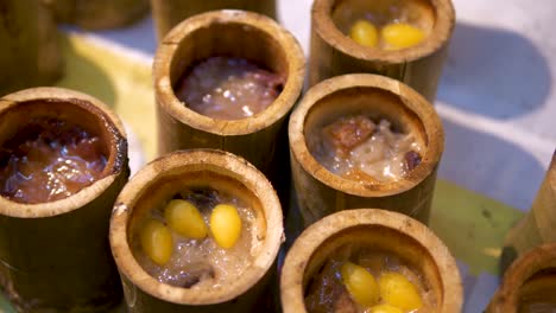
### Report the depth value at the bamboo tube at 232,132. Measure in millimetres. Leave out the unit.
526

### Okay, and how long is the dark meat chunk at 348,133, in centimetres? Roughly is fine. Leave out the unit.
2

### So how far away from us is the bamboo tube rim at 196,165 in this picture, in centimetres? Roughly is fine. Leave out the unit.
51

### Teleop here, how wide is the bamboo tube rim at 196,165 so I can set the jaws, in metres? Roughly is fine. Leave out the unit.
0.07

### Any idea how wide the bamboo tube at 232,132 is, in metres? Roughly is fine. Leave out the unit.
0.07

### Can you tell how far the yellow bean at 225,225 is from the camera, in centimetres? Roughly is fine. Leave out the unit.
51

